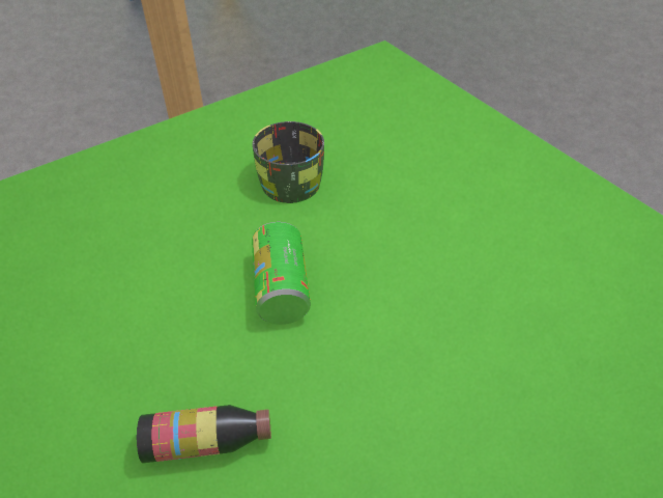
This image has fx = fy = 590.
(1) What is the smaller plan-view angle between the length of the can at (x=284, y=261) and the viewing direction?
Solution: 8°.
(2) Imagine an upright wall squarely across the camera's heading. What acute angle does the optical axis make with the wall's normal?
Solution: 47°.
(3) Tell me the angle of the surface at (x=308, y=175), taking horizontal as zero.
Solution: 87°.
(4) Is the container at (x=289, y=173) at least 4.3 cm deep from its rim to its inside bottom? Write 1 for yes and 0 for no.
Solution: 1
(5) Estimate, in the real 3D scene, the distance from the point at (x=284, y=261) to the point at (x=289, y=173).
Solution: 17.0 cm.
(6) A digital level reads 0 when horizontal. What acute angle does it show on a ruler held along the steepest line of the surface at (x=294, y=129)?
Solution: 89°.
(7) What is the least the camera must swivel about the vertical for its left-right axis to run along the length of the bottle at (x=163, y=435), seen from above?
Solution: 7°.
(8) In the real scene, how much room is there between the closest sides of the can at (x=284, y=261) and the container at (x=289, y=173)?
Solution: 9.4 cm.
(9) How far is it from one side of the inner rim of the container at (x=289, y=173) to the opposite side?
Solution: 10.0 cm.
